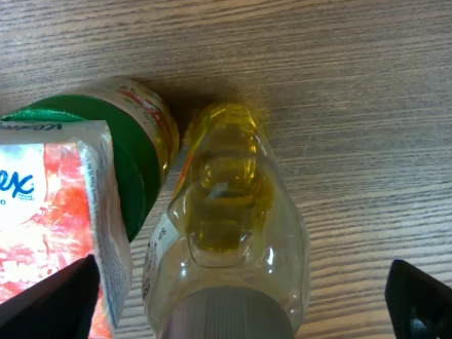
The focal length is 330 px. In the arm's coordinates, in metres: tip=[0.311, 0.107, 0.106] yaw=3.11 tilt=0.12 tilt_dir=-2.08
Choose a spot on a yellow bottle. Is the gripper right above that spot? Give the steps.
Yellow bottle: pixel (210, 253)
Where the gripper would land: (241, 273)
Gap right in the picture ≈ -0.009 m
Gap up in the picture ≈ 0.004 m
Picture right, in the arm's axes = (cos(yaw), sin(yaw)) = (cos(3.11), sin(3.11)) = (-1.000, 0.032)
Picture up, in the arm's axes = (-sin(yaw), cos(yaw)) = (-0.032, -1.000)
Move = gap right · picture right + gap up · picture up = -0.009 · (-1.000, 0.032) + 0.004 · (-0.032, -1.000) = (0.009, -0.004) m
New position = tip + move = (0.311, 0.107) + (0.009, -0.004) = (0.320, 0.103) m
Distance to move = √(0.009² + (-0.004)²) = 0.010 m
Lined up (within 0.02 m)? 0.010 < 0.02, so yes
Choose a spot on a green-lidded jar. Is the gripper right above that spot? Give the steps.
Green-lidded jar: pixel (114, 101)
Where the gripper would land: (241, 273)
Gap right in the picture ≈ -0.050 m
Gap up in the picture ≈ 0.039 m
Picture right, in the arm's axes = (cos(yaw), sin(yaw)) = (cos(3.11), sin(3.11)) = (-1.000, 0.032)
Picture up, in the arm's axes = (-sin(yaw), cos(yaw)) = (-0.032, -1.000)
Move = gap right · picture right + gap up · picture up = -0.050 · (-1.000, 0.032) + 0.039 · (-0.032, -1.000) = (0.049, -0.041) m
New position = tip + move = (0.311, 0.107) + (0.049, -0.041) = (0.360, 0.066) m
Distance to move = √(0.049² + (-0.041)²) = 0.064 m
Lined up (within 0.02 m)? 0.064 ≥ 0.02, so no
